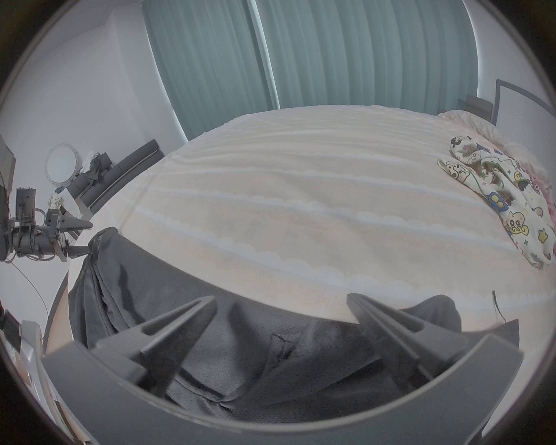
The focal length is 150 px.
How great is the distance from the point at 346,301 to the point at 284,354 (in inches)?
2.27

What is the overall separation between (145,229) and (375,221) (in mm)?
357

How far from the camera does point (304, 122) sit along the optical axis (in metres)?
0.484

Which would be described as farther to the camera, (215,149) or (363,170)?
(215,149)

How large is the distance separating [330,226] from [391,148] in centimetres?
26.5

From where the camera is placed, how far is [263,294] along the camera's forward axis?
0.116 m

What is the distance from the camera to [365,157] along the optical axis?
0.235 meters

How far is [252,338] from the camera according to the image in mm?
87

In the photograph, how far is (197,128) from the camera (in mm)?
1698

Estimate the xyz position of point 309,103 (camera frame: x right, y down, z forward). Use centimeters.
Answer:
(27.8, -104.1, 109.3)

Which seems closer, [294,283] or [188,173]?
[294,283]

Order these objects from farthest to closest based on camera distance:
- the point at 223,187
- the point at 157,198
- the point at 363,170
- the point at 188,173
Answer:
the point at 188,173, the point at 157,198, the point at 223,187, the point at 363,170

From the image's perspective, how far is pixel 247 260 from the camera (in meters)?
0.142

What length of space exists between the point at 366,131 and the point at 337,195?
1.024ft

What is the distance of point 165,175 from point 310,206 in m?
0.496

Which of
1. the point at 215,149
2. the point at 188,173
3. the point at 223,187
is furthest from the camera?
the point at 215,149

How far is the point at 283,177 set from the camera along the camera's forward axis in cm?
23.3

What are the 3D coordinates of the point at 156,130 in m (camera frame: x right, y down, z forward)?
(-1.655, -1.249, 1.497)

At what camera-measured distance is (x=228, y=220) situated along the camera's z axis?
18.8 cm

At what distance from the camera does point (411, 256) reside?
0.348ft

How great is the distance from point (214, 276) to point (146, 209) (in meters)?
0.292

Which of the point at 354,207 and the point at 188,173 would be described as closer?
the point at 354,207

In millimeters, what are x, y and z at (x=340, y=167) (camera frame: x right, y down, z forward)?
(102, -88, 222)
